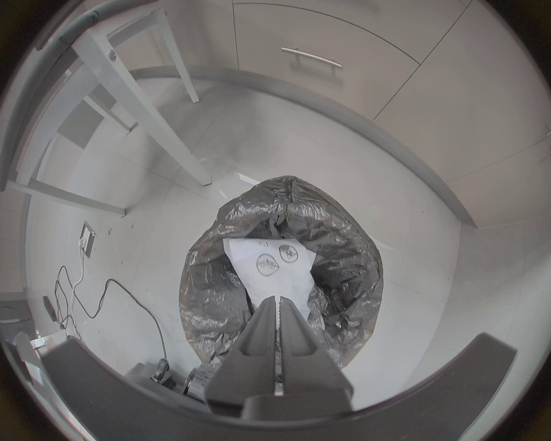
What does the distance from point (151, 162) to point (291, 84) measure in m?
0.54

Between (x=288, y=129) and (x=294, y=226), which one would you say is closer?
(x=294, y=226)

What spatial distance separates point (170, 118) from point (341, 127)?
0.65 metres

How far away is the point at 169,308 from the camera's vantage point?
1.115 ft

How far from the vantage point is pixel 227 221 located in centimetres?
13.9

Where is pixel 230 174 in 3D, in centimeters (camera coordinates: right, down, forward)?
(-12.9, -13.5, 40.9)

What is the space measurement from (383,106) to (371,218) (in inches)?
13.08

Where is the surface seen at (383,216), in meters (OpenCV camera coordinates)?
(0.360, -0.013, 0.427)

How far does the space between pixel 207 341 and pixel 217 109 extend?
633 millimetres

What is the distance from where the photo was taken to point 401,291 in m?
0.40

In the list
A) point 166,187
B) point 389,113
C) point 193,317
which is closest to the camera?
point 193,317

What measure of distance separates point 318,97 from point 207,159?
41.5cm

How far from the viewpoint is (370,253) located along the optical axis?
0.15 m

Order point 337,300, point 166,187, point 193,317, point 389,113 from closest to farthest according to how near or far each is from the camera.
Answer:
point 193,317 < point 337,300 < point 389,113 < point 166,187

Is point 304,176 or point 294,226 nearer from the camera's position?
point 294,226

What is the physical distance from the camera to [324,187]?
16.66 inches

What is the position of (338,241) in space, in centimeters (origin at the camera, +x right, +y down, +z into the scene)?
(6.7, 2.1, 15.0)

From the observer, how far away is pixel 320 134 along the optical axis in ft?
1.48

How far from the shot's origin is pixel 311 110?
0.47 metres

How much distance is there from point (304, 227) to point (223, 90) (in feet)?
2.15

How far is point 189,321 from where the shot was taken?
125 millimetres

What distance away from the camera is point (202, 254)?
136mm

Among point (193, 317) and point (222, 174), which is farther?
point (222, 174)
